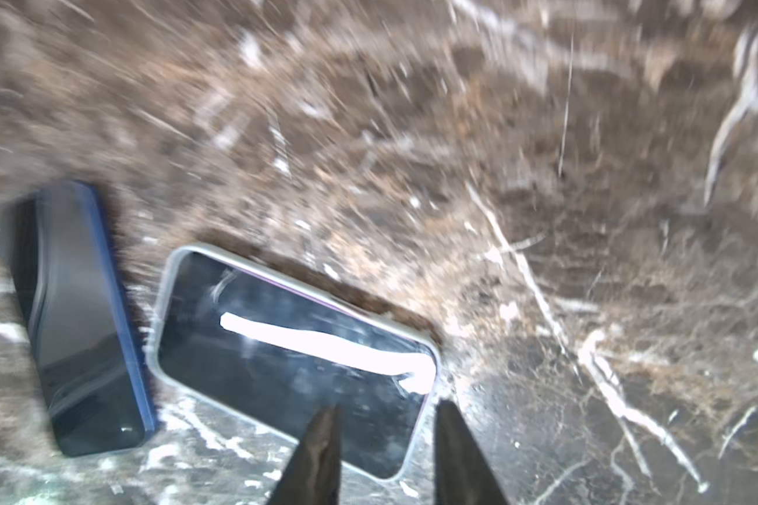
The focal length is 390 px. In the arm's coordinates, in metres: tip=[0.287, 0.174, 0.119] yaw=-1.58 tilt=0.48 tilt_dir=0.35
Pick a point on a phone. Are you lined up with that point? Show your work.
Phone: at (55, 249)
Spot straight below the gripper: (420, 301)
Gap right in the picture ≈ -0.209 m
Gap up in the picture ≈ 0.022 m
Picture right, in the arm's axes = (cos(yaw), sin(yaw)) = (cos(-1.58), sin(-1.58)) = (-0.009, -1.000)
Picture up, in the arm's axes = (-sin(yaw), cos(yaw)) = (1.000, -0.009)
Move = gap right × picture right + gap up × picture up = -0.209 × (-0.009, -1.000) + 0.022 × (1.000, -0.009) = (0.024, 0.209) m
Target = tip + move = (0.287, 0.174) + (0.024, 0.209) = (0.311, 0.383) m
Length of the move = √(0.024² + 0.209²) = 0.210 m
Lined up (within 0.02 m)? 0.210 ≥ 0.02, so no
